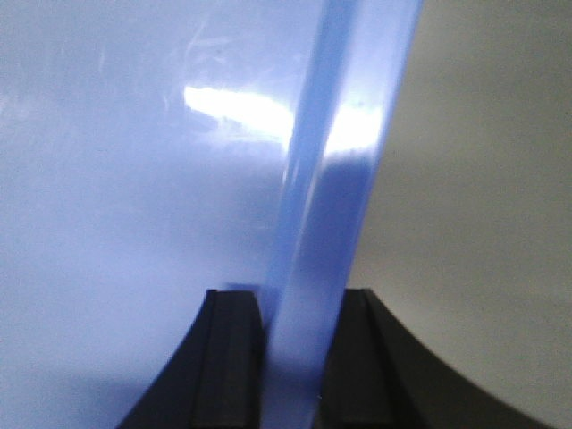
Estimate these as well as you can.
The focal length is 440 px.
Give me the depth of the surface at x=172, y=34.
That's 129 millimeters.
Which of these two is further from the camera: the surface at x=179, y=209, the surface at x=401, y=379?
That would be the surface at x=179, y=209.
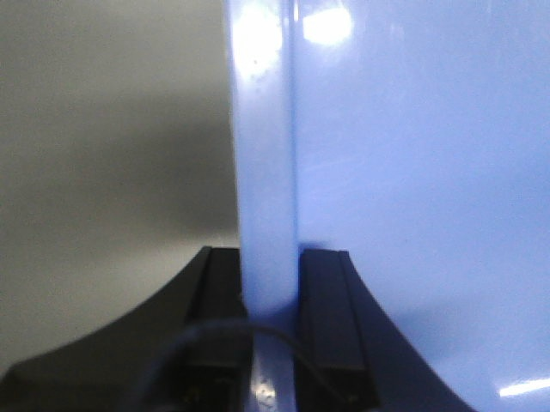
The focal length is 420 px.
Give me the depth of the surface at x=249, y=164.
That's 83 millimeters.
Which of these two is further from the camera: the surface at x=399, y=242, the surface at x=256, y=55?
That would be the surface at x=399, y=242.
